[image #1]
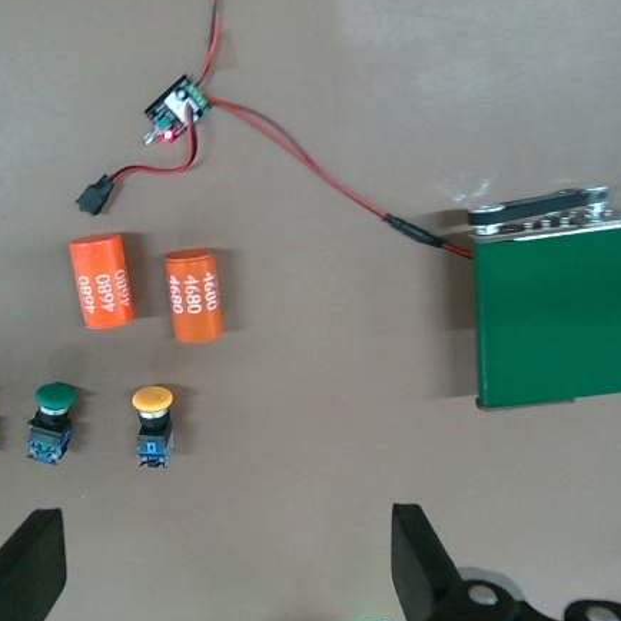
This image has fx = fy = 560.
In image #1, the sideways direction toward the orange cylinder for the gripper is left.
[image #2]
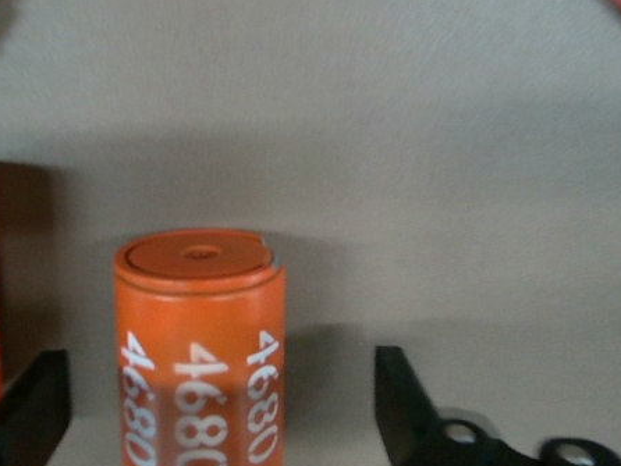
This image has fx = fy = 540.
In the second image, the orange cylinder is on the left.
